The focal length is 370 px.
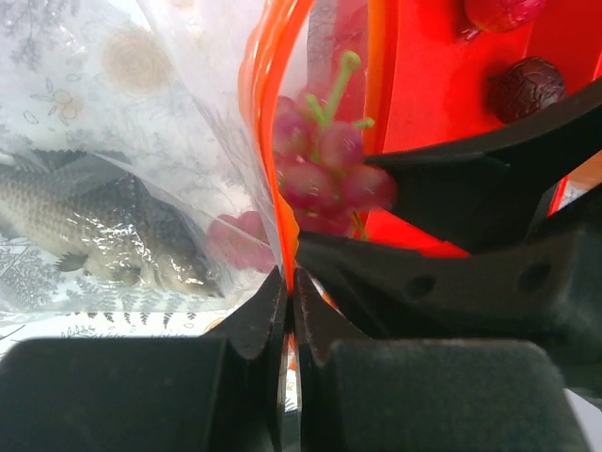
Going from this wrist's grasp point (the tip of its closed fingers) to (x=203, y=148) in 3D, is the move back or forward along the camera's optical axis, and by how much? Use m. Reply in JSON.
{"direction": "forward", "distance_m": 0.135}

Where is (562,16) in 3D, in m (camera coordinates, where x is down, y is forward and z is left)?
(-0.220, 0.378, -0.278)

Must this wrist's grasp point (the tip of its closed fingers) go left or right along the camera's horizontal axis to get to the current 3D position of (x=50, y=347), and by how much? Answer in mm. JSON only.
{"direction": "left", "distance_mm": 20}

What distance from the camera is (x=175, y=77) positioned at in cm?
25.9

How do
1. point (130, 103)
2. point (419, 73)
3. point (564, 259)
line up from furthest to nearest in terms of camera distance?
point (419, 73)
point (130, 103)
point (564, 259)

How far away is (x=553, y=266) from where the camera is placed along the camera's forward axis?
2.91 inches

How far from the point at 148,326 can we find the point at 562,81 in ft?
1.483

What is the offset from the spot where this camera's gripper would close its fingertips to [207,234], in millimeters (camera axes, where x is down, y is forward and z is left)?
(-14, 155, 70)

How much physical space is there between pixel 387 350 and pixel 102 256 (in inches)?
10.91

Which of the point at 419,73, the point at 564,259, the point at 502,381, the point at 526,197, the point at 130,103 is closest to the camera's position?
the point at 502,381

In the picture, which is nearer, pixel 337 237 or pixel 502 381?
pixel 502 381

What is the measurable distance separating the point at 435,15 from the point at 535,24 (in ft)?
0.483

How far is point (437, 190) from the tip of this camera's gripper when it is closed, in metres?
0.072

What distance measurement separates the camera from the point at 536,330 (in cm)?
7.2

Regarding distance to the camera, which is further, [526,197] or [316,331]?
[526,197]

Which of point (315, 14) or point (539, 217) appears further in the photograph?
point (315, 14)

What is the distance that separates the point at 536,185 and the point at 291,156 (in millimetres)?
94

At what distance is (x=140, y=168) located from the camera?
26.7cm

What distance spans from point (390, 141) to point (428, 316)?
289 millimetres

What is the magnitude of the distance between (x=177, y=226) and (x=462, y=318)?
24.2 cm

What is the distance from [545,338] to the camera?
0.072 m

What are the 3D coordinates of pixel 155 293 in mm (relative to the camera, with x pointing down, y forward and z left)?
(53, 303, 114)

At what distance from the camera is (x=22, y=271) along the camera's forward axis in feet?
0.829

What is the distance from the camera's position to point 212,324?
33.9 centimetres

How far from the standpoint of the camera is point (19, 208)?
0.778 feet

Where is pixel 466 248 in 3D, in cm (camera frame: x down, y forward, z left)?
(0.9, 17.4, -8.2)

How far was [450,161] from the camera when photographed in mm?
142
